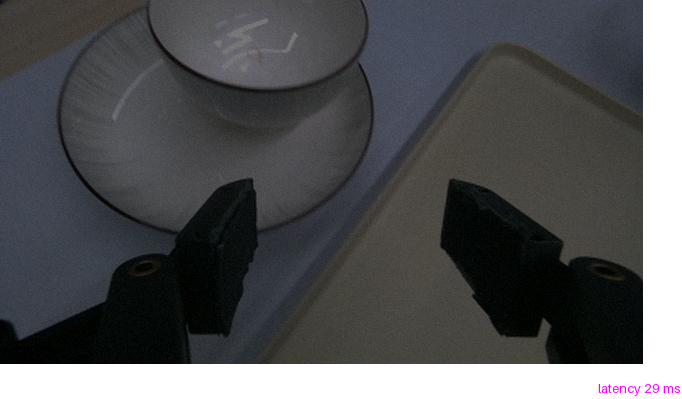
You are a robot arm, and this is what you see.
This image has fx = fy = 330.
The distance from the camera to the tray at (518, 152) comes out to 0.250 m.
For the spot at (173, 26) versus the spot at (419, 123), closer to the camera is the spot at (173, 26).
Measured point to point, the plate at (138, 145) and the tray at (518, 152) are 0.267 m apart.
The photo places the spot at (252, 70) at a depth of 0.224 m.
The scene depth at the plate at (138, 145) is 0.201 m.
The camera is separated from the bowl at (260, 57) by 0.223 m.
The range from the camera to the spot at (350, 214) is 0.213 m.
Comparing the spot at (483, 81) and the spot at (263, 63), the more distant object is the spot at (483, 81).
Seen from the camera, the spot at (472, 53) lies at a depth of 0.297 m.
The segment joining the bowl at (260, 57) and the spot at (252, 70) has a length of 0.011 m.
